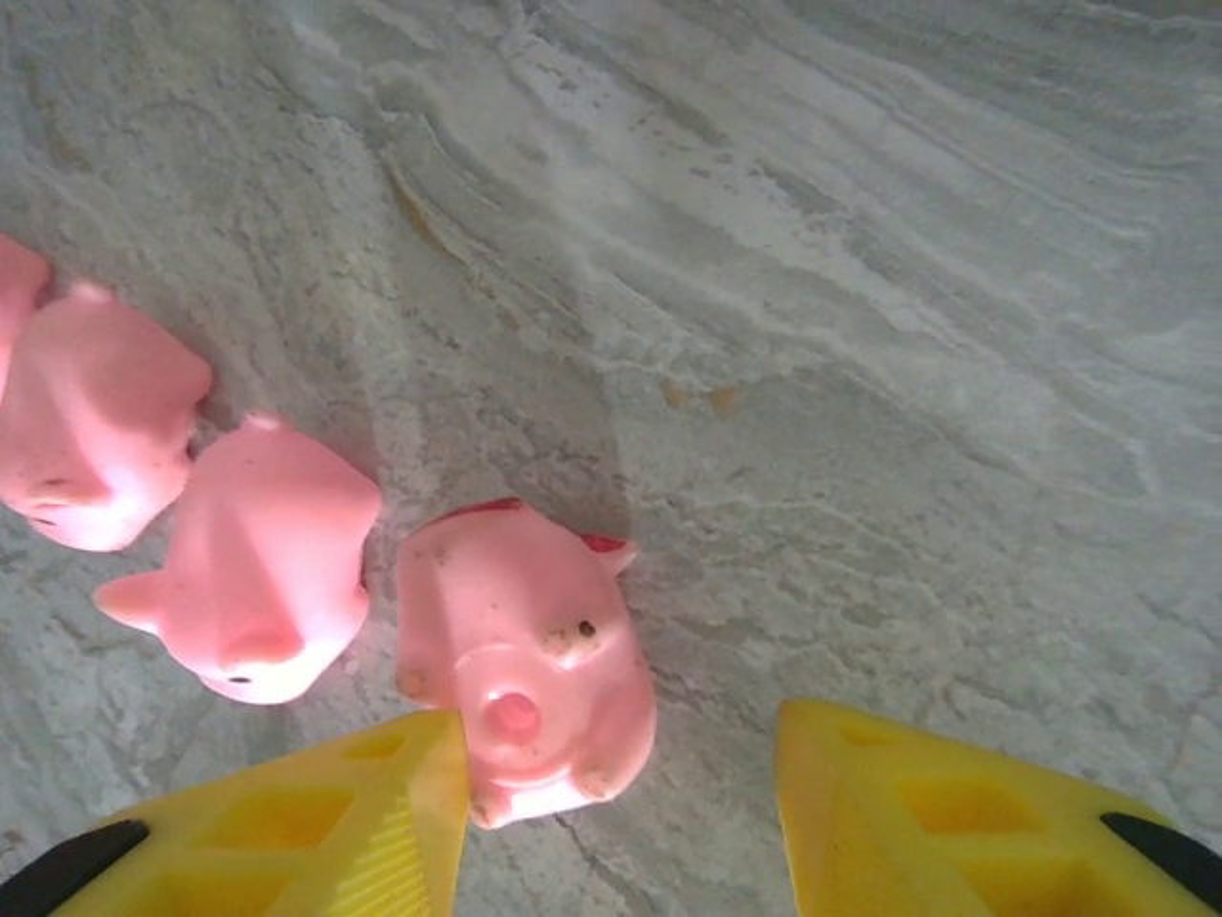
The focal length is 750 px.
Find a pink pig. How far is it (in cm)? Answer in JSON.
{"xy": [256, 602], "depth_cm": 11.2}
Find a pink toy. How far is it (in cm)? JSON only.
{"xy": [516, 625], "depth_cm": 9.4}
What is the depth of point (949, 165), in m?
0.10
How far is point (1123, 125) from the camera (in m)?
0.10
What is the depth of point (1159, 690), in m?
0.09
